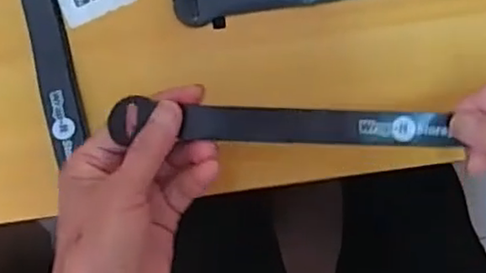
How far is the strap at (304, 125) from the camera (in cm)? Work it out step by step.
Opposite edges: (108, 120), (449, 122)
Actual span ≈ 18.8 cm
Span in pixels = √((449 - 108)² + (122 - 120)²) = 341 px
Focal length ≈ 640 px
Depth = focal length · actual span / span in pixels = 640 · 18.8 / 341 = 35.3 cm
